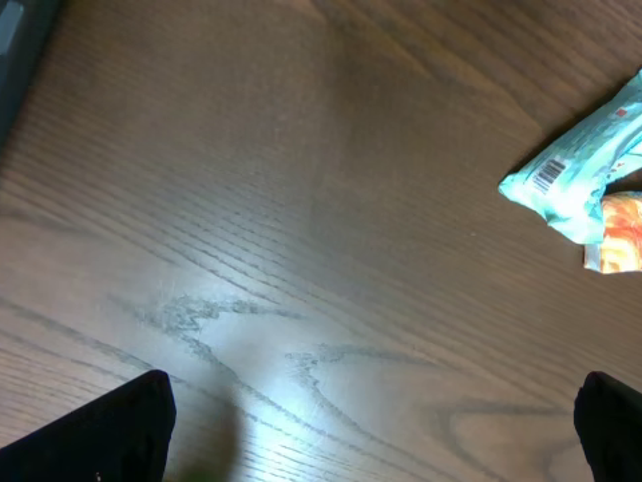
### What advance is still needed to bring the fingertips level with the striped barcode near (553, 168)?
approximately 7.9 inches

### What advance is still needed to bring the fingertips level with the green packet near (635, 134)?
approximately 7.6 inches

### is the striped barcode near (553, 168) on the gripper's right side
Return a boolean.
true

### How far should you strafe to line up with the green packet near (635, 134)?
right: 6.3 inches

